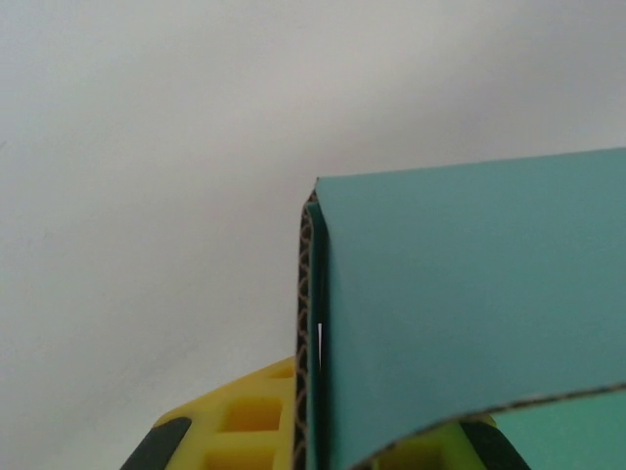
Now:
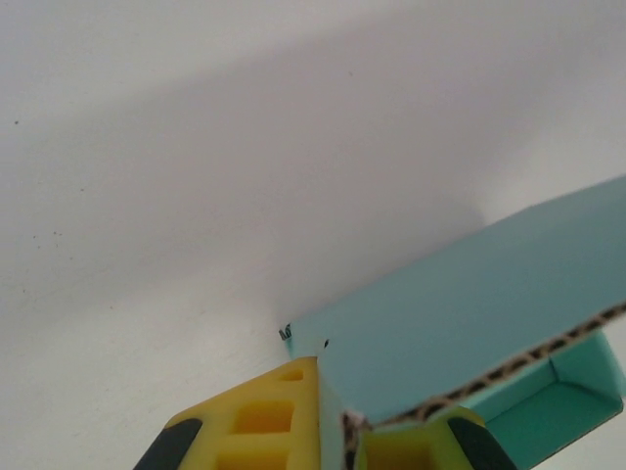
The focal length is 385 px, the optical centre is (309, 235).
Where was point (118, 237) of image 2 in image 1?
[103, 222]
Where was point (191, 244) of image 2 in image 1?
[171, 216]
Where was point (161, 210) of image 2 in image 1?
[139, 189]
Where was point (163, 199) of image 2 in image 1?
[140, 179]
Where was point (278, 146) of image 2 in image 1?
[243, 107]
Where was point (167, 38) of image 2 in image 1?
[126, 33]
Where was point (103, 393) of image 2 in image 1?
[105, 370]
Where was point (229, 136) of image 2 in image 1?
[195, 108]
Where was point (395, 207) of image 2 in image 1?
[374, 142]
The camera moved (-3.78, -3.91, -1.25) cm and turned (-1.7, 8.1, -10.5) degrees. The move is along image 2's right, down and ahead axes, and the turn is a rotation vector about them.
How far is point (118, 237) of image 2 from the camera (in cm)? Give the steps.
Same point in image 1: (103, 222)
Lens distortion: small
Corrected for the turn = (103, 222) rotated by (1.7, -8.1, 10.5) degrees = (34, 163)
Disparity in x = 34 - 118 = -84 px
Pixels from centre = 34 - 309 = -275 px
Depth = (focal length × move right - pixels from centre × move ahead) / disparity = (385 × (-3.78) - (-275) × (-1.25)) / (-84) = (-1455.3 - 343.75) / (-84) = -1799.05 / (-84) = 21.4 cm
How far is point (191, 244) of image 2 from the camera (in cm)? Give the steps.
Same point in image 1: (171, 216)
Lens distortion: small
Corrected for the turn = (171, 216) rotated by (1.7, -8.1, 10.5) degrees = (113, 171)
Disparity in x = 113 - 191 = -78 px
Pixels from centre = 113 - 309 = -196 px
Depth = (focal length × move right - pixels from centre × move ahead) / disparity = (385 × (-3.78) - (-196) × (-1.25)) / (-78) = (-1455.3 - 245) / (-78) = -1700.3 / (-78) = 21.8 cm
